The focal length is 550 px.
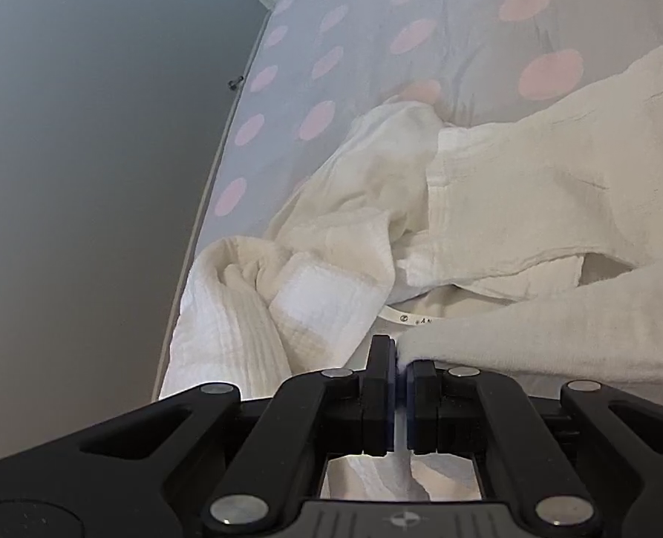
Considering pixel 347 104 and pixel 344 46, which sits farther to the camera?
pixel 344 46

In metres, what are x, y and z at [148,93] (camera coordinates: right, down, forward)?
(-0.665, -0.608, 1.838)

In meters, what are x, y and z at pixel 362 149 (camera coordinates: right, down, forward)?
(0.031, -0.121, 0.553)

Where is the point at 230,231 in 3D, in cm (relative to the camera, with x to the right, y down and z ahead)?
(-14.3, -5.1, 77.5)

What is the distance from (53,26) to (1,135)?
465 millimetres

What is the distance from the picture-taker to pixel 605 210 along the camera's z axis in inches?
15.00

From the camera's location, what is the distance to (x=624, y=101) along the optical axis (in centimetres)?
41.2

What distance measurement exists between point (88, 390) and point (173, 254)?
1.809ft

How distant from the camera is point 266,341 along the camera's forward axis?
1.153 ft

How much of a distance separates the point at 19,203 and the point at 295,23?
0.908 m

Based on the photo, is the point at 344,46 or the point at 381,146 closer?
the point at 381,146

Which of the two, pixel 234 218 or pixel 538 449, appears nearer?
pixel 538 449

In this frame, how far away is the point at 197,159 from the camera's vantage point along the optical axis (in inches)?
77.14

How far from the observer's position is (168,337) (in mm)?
1645

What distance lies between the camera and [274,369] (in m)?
0.337

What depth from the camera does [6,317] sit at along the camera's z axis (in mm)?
1250

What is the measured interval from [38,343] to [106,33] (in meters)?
1.104

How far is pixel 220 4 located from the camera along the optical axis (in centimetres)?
229.9

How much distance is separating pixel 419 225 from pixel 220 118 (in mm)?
1826

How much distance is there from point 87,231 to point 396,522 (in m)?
1.633

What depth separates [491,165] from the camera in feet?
1.526

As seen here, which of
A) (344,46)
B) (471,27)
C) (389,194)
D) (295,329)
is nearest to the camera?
(295,329)

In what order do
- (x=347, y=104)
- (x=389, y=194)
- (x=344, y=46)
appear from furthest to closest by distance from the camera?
1. (x=344, y=46)
2. (x=347, y=104)
3. (x=389, y=194)
